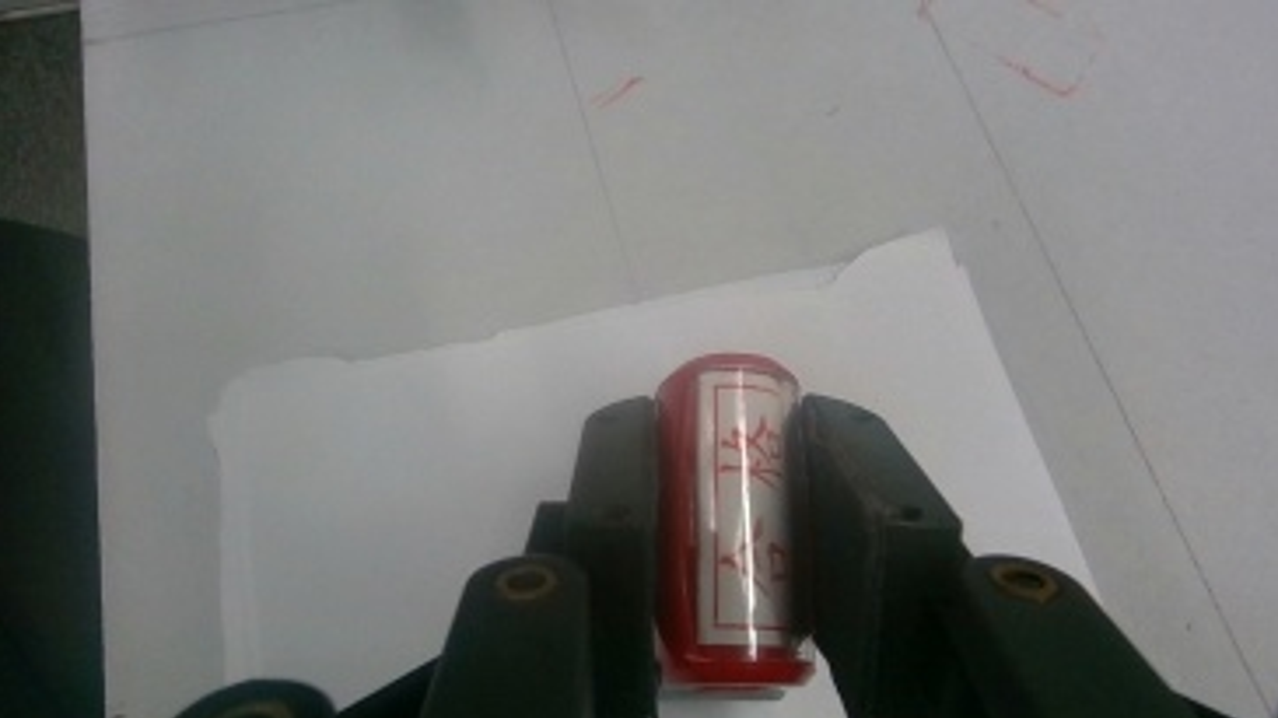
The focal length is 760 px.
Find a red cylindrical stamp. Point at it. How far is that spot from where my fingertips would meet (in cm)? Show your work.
Where the fingertips would meet: pixel (720, 463), depth ≈ 11.2 cm
Red cylindrical stamp: pixel (726, 401), depth ≈ 9.5 cm
Ahead = object depth - fingertip depth = 9.5 - 11.2 = -1.7 cm
Right of the fingertips ≈ -0.1 cm
Down from the fingertips ≈ -0.9 cm
Straight-line distance = sqrt(ahead^2 + right^2 + down^2) = sqrt((-1.7)^2 + (-0.1)^2 + (-0.9)^2) = 1.9 cm
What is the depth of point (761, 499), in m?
0.090
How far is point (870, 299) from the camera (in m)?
0.157
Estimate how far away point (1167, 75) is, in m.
0.188
